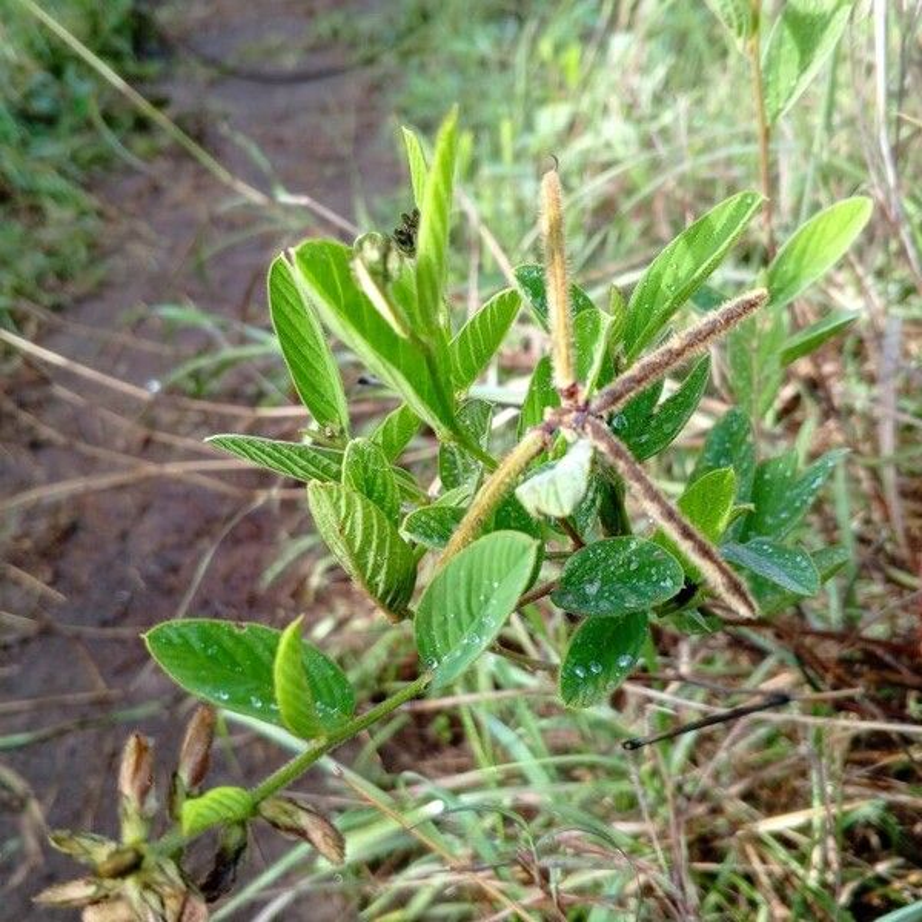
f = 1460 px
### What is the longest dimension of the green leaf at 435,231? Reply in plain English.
close to 3.8 centimetres

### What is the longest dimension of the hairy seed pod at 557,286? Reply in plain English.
close to 4.0 centimetres

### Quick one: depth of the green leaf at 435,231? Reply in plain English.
Somewhere near 24.1 centimetres.

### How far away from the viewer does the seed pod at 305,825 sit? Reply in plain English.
Somewhere near 26.3 centimetres.

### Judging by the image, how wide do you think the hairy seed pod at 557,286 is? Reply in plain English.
0.4 centimetres

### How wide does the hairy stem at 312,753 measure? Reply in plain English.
Just about 0.3 centimetres.

